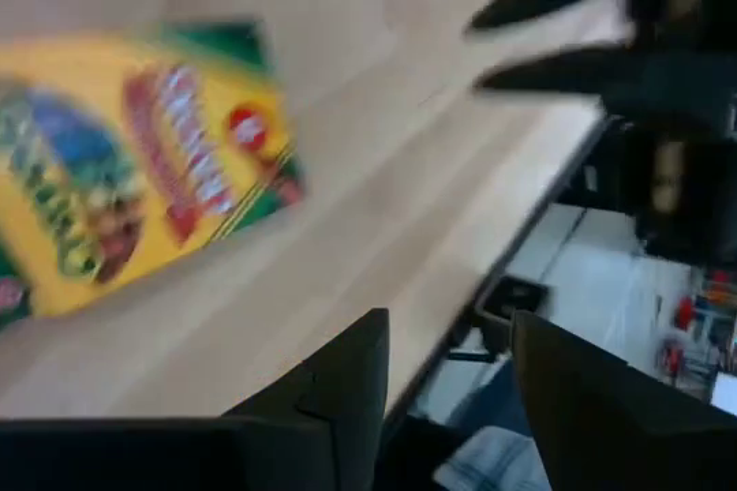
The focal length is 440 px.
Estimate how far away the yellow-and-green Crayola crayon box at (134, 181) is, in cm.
13.1
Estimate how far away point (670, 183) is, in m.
0.181
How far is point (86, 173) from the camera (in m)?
0.126
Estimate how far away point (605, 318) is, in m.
3.469
